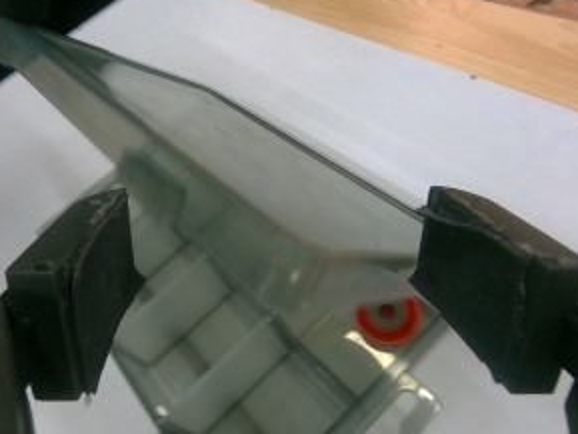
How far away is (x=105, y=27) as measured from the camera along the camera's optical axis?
0.46m

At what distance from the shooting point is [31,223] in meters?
0.31

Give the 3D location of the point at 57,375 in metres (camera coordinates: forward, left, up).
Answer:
(0.068, 0.039, -0.026)

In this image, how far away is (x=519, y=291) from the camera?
0.255 feet

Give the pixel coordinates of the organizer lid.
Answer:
[243, 175]

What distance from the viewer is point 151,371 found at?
22.2 centimetres

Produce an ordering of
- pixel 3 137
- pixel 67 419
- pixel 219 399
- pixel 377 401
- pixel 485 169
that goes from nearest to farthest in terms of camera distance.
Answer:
pixel 377 401 → pixel 219 399 → pixel 67 419 → pixel 485 169 → pixel 3 137

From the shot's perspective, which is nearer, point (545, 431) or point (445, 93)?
point (545, 431)

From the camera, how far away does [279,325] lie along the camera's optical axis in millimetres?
192

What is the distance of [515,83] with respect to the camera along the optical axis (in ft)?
1.03

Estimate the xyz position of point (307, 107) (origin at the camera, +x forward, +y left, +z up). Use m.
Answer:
(0.315, -0.012, 0.078)

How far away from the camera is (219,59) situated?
37.6 cm

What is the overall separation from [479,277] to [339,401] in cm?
13.3

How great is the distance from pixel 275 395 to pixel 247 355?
0.03 meters

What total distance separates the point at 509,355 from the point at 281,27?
0.36 metres

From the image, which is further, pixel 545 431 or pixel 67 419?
pixel 67 419

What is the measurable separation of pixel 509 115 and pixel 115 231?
10.07 inches

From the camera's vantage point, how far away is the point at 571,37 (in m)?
0.33
